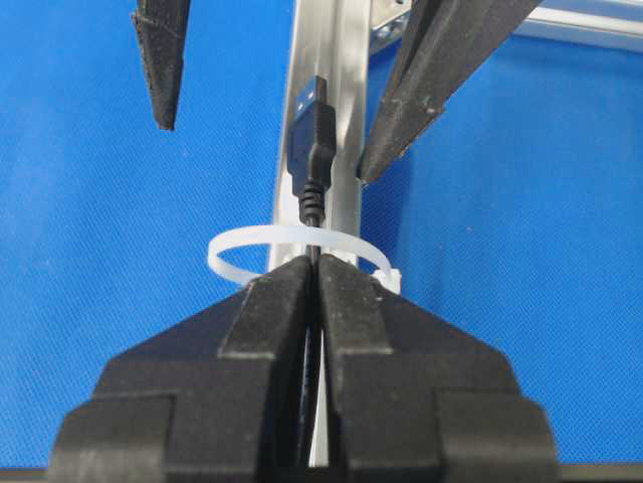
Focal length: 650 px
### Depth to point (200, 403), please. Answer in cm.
8.3 centimeters

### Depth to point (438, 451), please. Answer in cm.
7.7 centimeters

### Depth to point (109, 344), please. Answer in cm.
22.5 centimeters

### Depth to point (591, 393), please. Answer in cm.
23.5 centimeters

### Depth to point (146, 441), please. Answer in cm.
7.9 centimeters

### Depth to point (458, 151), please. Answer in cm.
27.2 centimeters

